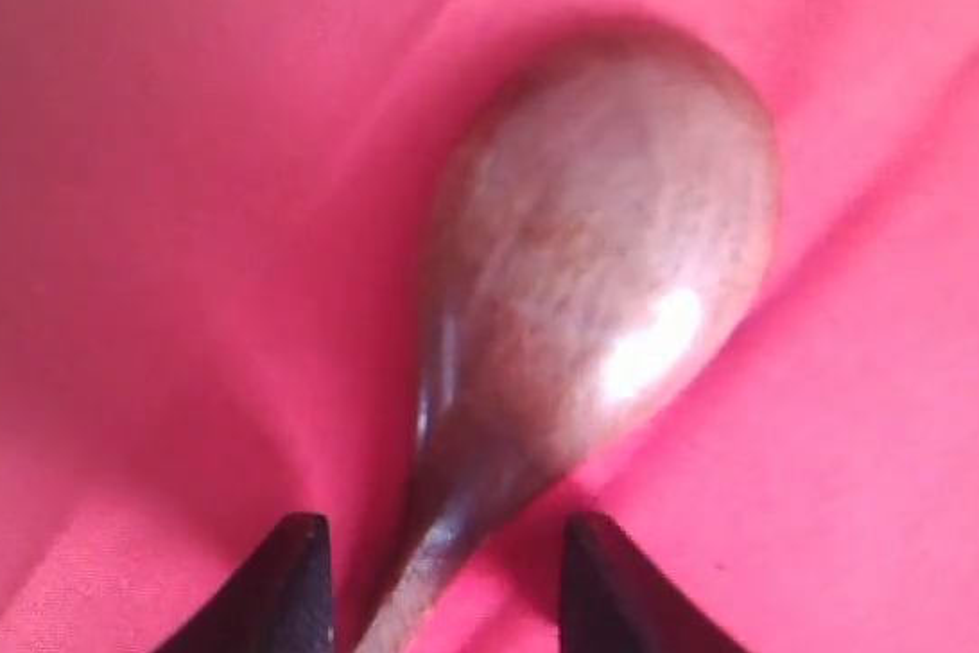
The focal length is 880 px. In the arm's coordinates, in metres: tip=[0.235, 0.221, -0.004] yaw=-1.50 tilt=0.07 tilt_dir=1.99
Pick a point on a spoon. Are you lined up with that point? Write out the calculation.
Spoon: at (599, 241)
Where the gripper would land: (439, 569)
Error right in the picture ≈ 0.016 m
Error up in the picture ≈ 0.048 m
Picture right, in the arm's axes = (cos(yaw), sin(yaw)) = (cos(-1.50), sin(-1.50)) = (0.071, -0.997)
Picture up, in the arm's axes = (-sin(yaw), cos(yaw)) = (0.997, 0.071)
Move = error right × picture right + error up × picture up = 0.016 × (0.071, -0.997) + 0.048 × (0.997, 0.071) = (0.049, -0.013) m
Target = tip + move = (0.235, 0.221) + (0.049, -0.013) = (0.284, 0.208) m
Length of the move = √(0.049² + (-0.013)²) = 0.051 m
Lined up (within 0.02 m)? 0.051 ≥ 0.02, so no
